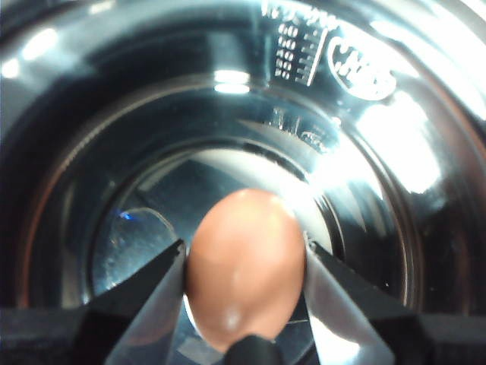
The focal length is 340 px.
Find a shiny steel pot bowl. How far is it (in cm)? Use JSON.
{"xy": [356, 115], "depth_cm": 13.8}
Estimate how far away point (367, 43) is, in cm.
11.0
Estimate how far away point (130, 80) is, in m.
0.139
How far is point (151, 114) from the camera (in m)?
0.157
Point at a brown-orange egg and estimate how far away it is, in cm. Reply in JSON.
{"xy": [241, 289], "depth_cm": 10.4}
